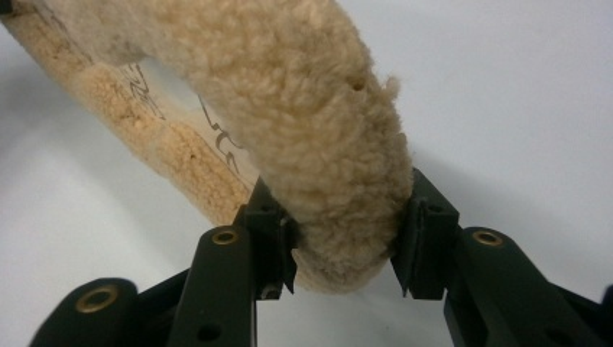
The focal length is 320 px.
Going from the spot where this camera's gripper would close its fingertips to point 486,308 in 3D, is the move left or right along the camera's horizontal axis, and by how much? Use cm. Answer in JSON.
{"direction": "right", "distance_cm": 2.5}

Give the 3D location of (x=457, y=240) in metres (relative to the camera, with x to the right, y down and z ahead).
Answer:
(0.037, 0.016, 0.076)

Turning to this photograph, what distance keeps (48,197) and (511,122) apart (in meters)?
0.29

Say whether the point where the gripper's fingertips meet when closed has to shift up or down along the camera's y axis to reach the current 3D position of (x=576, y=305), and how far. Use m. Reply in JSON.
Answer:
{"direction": "down", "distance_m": 0.020}

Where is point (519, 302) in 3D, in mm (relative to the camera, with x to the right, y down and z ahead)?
(38, 23, 56)

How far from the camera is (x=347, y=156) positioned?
7.6cm

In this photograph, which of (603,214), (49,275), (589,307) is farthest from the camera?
(49,275)

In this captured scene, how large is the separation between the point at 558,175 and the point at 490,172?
0.107 feet

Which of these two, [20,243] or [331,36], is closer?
[331,36]

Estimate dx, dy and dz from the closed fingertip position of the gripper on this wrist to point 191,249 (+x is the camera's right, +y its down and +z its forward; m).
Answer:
(-0.071, 0.035, 0.058)

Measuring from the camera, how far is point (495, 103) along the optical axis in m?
0.19

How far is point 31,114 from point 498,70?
338 mm

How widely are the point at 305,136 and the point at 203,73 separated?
0.089ft

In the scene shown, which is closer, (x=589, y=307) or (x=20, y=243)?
(x=589, y=307)

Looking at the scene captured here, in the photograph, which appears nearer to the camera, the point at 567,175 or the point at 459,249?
the point at 459,249

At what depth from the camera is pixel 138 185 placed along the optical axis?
0.20m

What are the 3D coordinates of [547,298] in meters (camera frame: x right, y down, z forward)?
(0.044, 0.023, 0.056)

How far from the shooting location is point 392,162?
8.0 centimetres

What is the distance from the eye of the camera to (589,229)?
0.15 metres

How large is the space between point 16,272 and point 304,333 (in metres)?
0.17

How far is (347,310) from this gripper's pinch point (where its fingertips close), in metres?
0.07

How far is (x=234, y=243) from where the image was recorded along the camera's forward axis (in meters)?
0.07

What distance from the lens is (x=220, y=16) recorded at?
0.07 m

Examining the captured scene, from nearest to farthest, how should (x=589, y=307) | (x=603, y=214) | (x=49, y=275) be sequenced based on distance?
1. (x=589, y=307)
2. (x=603, y=214)
3. (x=49, y=275)

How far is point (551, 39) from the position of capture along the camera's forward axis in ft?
0.67

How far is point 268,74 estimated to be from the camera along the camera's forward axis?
7.0 cm
